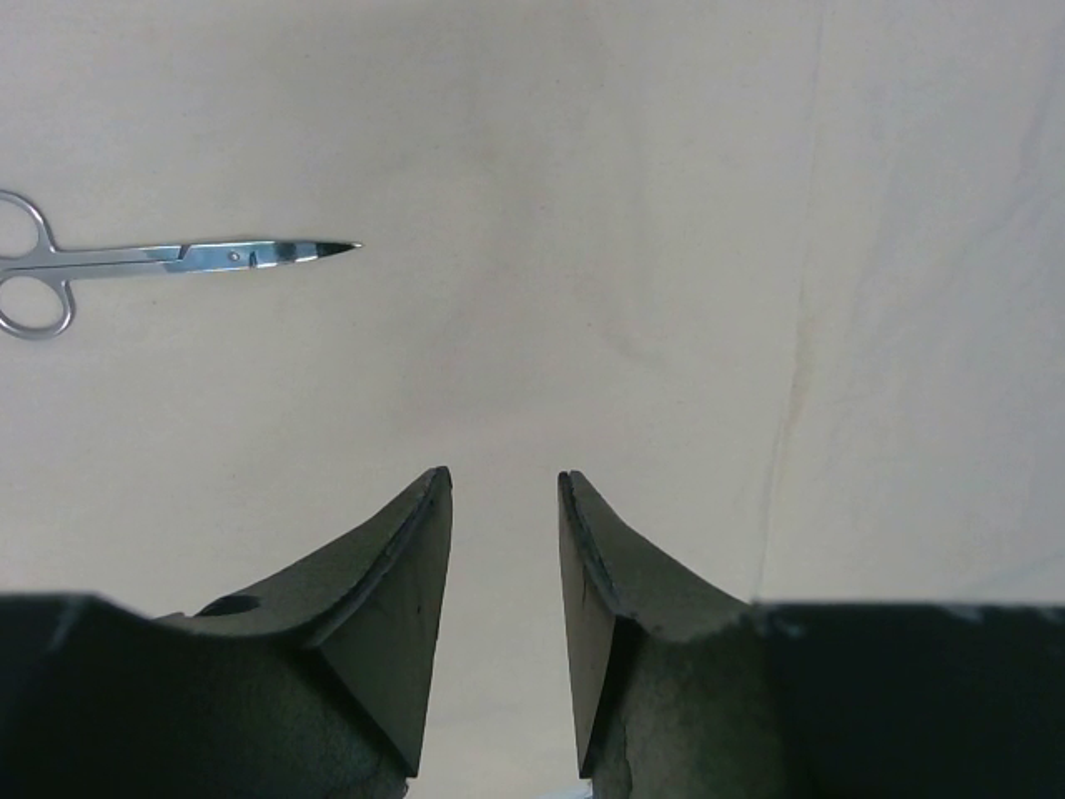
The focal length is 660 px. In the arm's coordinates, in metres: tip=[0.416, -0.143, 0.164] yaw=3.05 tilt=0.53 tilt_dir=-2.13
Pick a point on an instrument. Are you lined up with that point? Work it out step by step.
Instrument: at (50, 265)
Going straight down, the gripper lands at: (435, 313)
Offset right in the picture ≈ -0.138 m
Offset up in the picture ≈ 0.028 m
Picture right, in the arm's axes = (cos(yaw), sin(yaw)) = (cos(3.05), sin(3.05)) = (-0.996, 0.091)
Picture up, in the arm's axes = (-sin(yaw), cos(yaw)) = (-0.091, -0.996)
Move = offset right · picture right + offset up · picture up = -0.138 · (-0.996, 0.091) + 0.028 · (-0.091, -0.996) = (0.135, -0.040) m
Goal = tip + move = (0.416, -0.143) + (0.135, -0.040) = (0.551, -0.183) m
Length of the move = √(0.135² + (-0.040)²) = 0.141 m
Lined up (within 0.02 m)? 0.141 ≥ 0.02, so no
